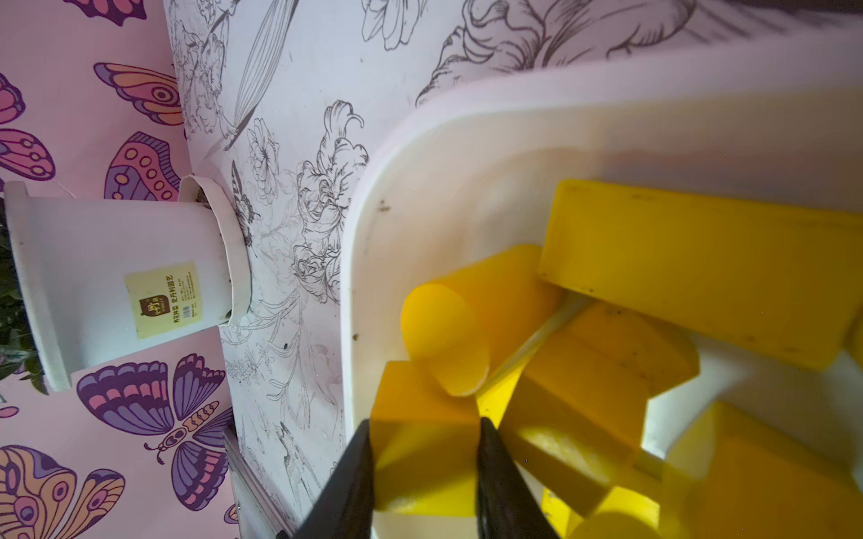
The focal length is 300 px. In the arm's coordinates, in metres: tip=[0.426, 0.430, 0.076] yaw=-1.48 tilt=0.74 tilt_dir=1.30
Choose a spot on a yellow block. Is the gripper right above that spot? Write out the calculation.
Yellow block: pixel (420, 444)
Where the gripper would land: (425, 436)
Error right in the image ≈ 0.007 m
Error up in the image ≈ 0.006 m (as if seen from straight overhead; perspective puts the point's pixel below the landing spot)
Image right, in the arm's axes = (cos(yaw), sin(yaw)) = (cos(-1.48), sin(-1.48)) = (0.091, -0.996)
Image up, in the arm's axes = (-sin(yaw), cos(yaw)) = (0.996, 0.091)
Move = error right × image right + error up × image up = 0.007 × (0.091, -0.996) + 0.006 × (0.996, 0.091) = (0.007, -0.006) m
Target = tip + move = (0.426, 0.430) + (0.007, -0.006) = (0.433, 0.424) m
Distance to move = √(0.007² + (-0.006)²) = 0.009 m
Lined up (within 0.02 m)? 0.009 < 0.02, so yes
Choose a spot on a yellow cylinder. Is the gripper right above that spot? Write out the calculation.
Yellow cylinder: pixel (444, 321)
Where the gripper would land: (425, 436)
Error right in the image ≈ 0.010 m
Error up in the image ≈ 0.039 m
Image right, in the arm's axes = (cos(yaw), sin(yaw)) = (cos(-1.48), sin(-1.48)) = (0.091, -0.996)
Image up, in the arm's axes = (-sin(yaw), cos(yaw)) = (0.996, 0.091)
Move = error right × image right + error up × image up = 0.010 × (0.091, -0.996) + 0.039 × (0.996, 0.091) = (0.040, -0.006) m
Target = tip + move = (0.426, 0.430) + (0.040, -0.006) = (0.466, 0.424) m
Distance to move = √(0.040² + (-0.006)²) = 0.040 m
Lined up (within 0.02 m)? 0.040 ≥ 0.02, so no
